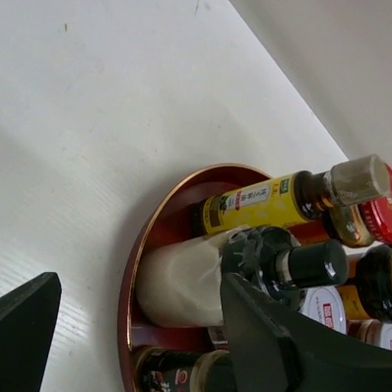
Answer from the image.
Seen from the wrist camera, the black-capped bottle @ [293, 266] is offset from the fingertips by 82 millimetres right.
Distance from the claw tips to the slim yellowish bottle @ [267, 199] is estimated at 166 millimetres.
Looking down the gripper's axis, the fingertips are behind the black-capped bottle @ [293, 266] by 39 millimetres.
